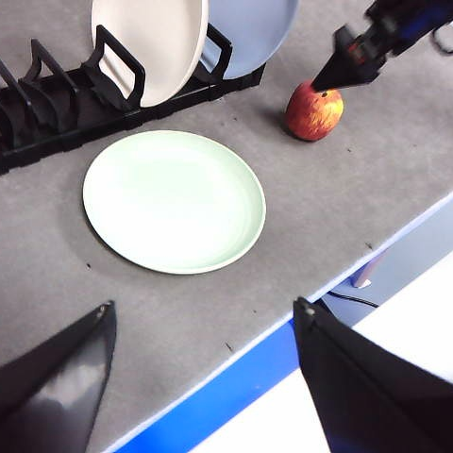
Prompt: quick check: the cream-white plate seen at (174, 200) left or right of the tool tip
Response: Left.

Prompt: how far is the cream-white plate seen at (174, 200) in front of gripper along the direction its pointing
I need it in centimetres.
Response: 35.5 cm.

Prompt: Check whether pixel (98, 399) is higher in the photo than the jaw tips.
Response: No.

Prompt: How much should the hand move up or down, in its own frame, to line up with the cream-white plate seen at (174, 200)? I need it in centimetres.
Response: Down: 7.1 cm.

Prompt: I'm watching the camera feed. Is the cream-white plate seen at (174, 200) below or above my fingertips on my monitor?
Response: Above.

